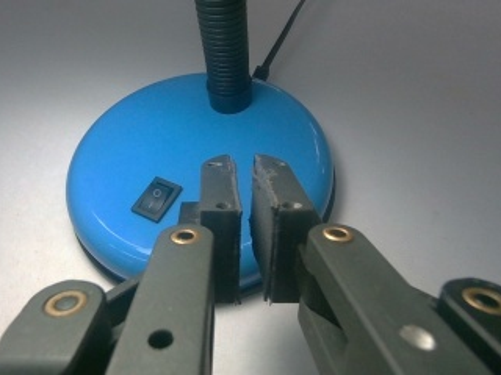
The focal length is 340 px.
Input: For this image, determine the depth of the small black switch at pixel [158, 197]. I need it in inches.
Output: 6.1in.
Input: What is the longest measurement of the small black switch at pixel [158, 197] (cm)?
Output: 2.0cm.
